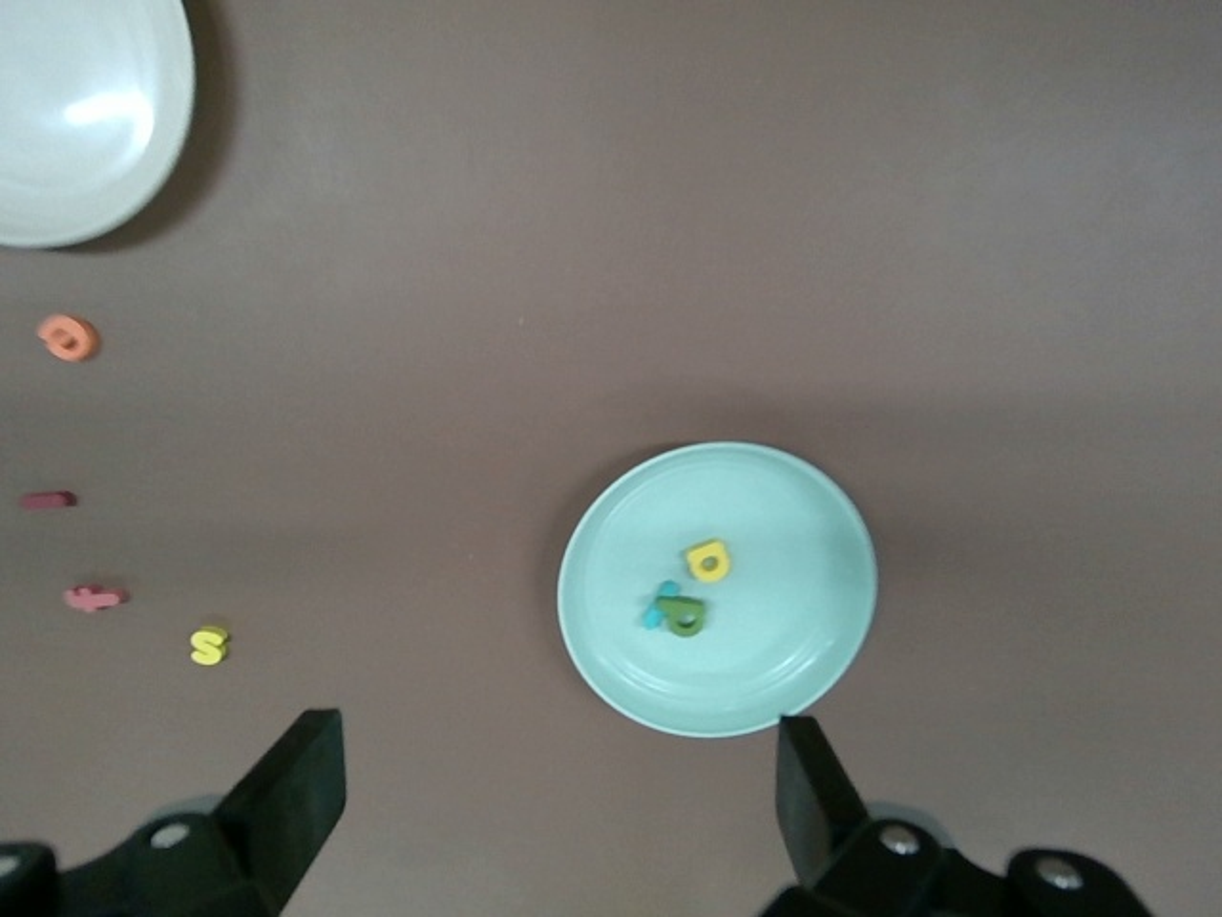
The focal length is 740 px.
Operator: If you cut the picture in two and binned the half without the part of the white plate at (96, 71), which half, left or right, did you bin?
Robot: right
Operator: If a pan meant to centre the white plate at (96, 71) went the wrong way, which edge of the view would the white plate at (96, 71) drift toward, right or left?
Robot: left
